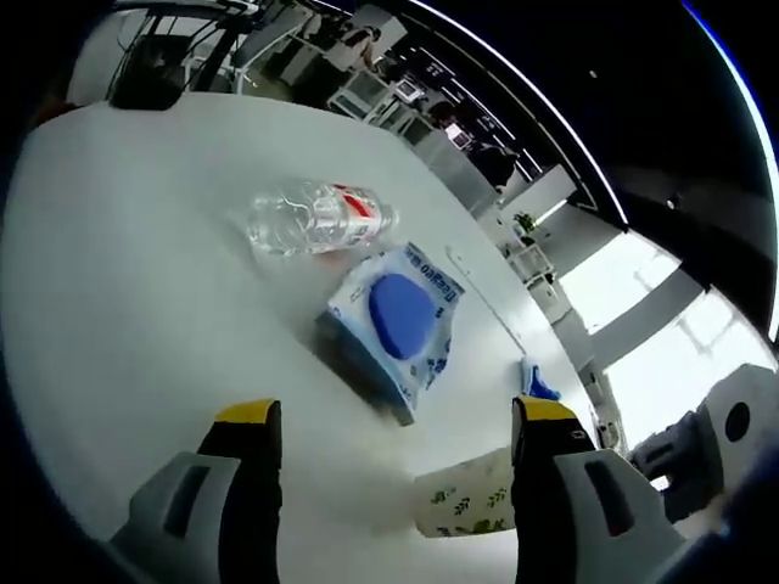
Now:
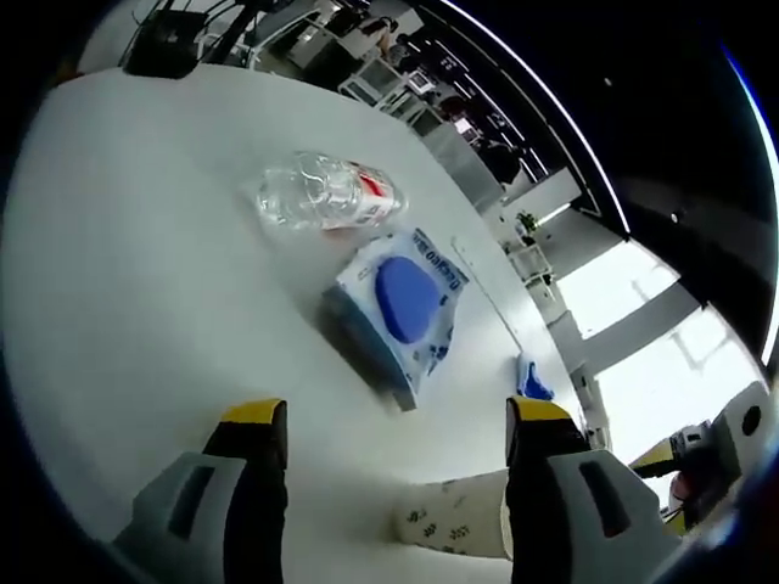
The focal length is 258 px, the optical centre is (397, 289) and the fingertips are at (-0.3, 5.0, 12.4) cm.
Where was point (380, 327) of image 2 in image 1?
[375, 346]
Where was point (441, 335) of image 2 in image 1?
[438, 347]
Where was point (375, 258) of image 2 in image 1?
[368, 277]
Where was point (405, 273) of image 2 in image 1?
[399, 289]
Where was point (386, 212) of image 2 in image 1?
[375, 231]
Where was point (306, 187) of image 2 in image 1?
[293, 215]
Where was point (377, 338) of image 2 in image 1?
[372, 359]
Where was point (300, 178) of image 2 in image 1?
[286, 207]
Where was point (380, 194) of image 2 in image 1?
[367, 214]
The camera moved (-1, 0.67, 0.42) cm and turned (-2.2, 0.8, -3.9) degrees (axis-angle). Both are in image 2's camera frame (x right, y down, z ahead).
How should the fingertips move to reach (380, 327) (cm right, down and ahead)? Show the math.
In image 1: (375, 346)
Lens distortion: small
Without the rotation = (375, 346) rotated by (2.2, -0.8, 3.9) degrees = (368, 334)
Shift in x = 368 - 380 = -12 px
Pixels from centre = 368 - 397 = -29 px
Depth = (focal length · move right - pixels from centre · move ahead) / shift = (258 · (-1) - (-29) · 0.42) / (-12) = (-258 - (-12.18)) / (-12) = -245.82 / (-12) = 20.5 cm
Right of the camera = (x - centre x) · depth / focal length = (380 - 397) · 20.5 / 258 = -1.4 cm
Down from the camera = (y - centre y) · depth / focal length = (327 - 289) · 20.5 / 258 = 3.0 cm
From the fingertips = (right, down, depth) - fingertips = (-1.4, 3.0, 20.5) - (-0.3, 5.0, 12.4) = (-1.1, -2.0, 8.1) cm
Would closing now pinch that exact spot? no
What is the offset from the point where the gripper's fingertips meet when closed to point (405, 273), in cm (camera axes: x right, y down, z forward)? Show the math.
In image 1: (399, 289)
Lens distortion: small
Without the rotation = (399, 289) rotated by (2.2, -0.8, 3.9) degrees = (396, 279)
Shift in x = 396 - 405 = -9 px, too small to triangulate
Estimated depth ≈ 26.0 cm
Right of the camera = (x - centre x) · depth / focal length = (405 - 397) · 26.0 / 258 = 0.8 cm
Down from the camera = (y - centre y) · depth / focal length = (273 - 289) · 26.0 / 258 = -1.6 cm
From the fingertips = (right, down, depth) - fingertips = (0.8, -1.6, 26.0) - (-0.3, 5.0, 12.4) = (1.1, -6.6, 13.6) cm
Would closing now pinch that exact spot? no
